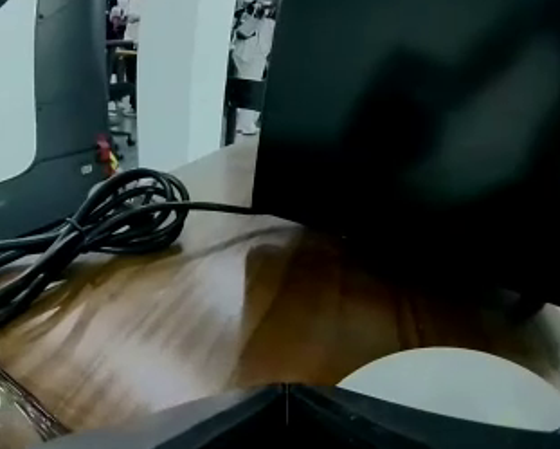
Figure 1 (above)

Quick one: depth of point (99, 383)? Roughly 11.2 cm.
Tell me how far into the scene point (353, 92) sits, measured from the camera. Roughly 18.5 cm.
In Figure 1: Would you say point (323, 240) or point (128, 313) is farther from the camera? Point (323, 240).
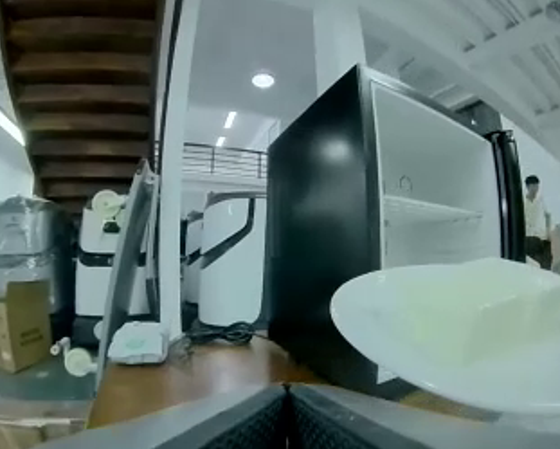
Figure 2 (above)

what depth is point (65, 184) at Roughly 268.3 cm.
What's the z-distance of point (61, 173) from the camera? Roughly 251.4 cm.
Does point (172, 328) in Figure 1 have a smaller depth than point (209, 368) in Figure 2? Yes.
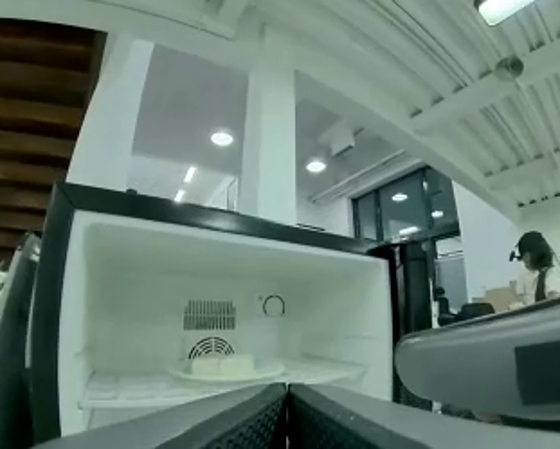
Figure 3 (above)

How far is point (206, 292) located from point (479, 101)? Roughly 279.6 cm.
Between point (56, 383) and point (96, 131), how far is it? Roughly 153.4 cm.
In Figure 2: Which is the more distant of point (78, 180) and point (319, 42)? Point (78, 180).
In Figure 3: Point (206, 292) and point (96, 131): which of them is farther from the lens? Point (96, 131).
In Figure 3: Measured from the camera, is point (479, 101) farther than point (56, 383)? Yes.
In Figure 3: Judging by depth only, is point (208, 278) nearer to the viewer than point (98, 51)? Yes.
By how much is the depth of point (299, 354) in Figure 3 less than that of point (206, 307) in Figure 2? 118.7 cm.
